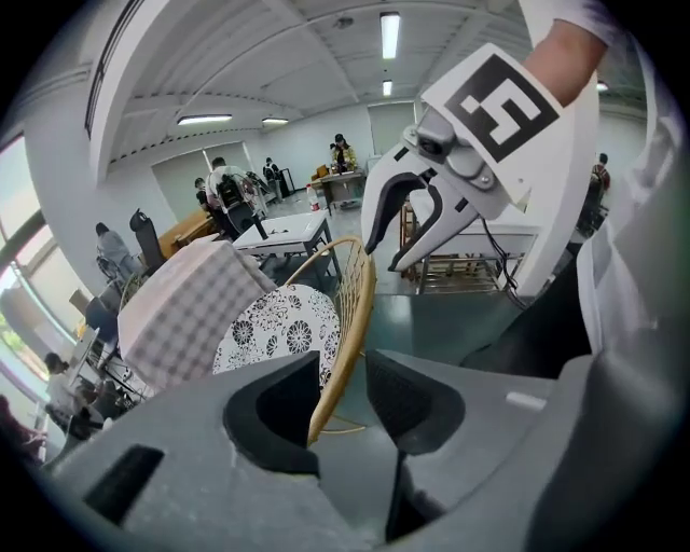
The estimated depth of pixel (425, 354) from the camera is 74.7 cm.
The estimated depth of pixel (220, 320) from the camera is 58.5 cm.
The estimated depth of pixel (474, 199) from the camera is 10.2 cm.
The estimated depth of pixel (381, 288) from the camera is 154.9 cm.
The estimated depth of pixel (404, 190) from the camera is 15.3 cm.
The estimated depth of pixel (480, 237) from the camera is 69.7 cm.
